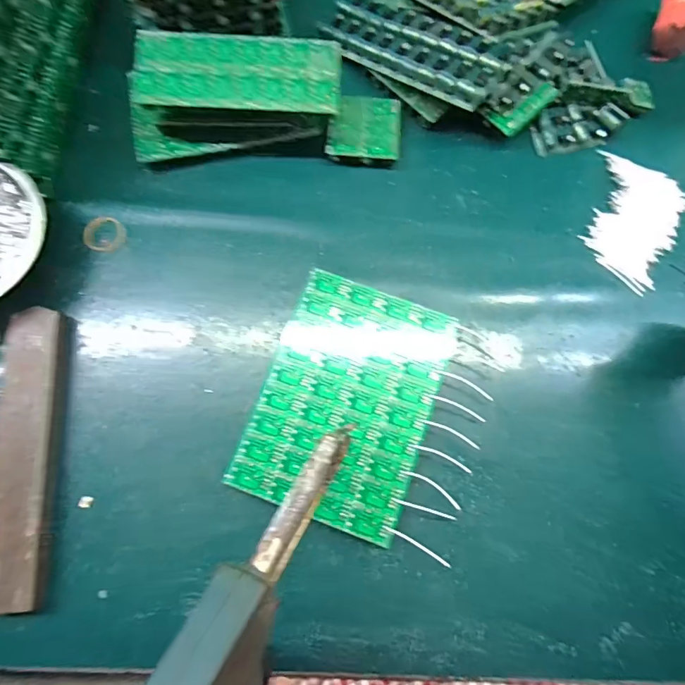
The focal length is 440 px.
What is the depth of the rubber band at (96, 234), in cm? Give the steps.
Endpoints: (82, 234), (126, 234)
Actual size ~ 3.6 cm
Size in the image = 126 - 82 = 44 px
Depth = focal length * actual size / size in the image = 440 * 3.6 / 44 = 36.0 cm
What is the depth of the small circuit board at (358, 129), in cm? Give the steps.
Endpoints: (326, 131), (400, 131)
Actual size ~ 6.2 cm
Size in the image = 400 - 326 = 74 px
Depth = focal length * actual size / size in the image = 440 * 6.2 / 74 = 36.9 cm
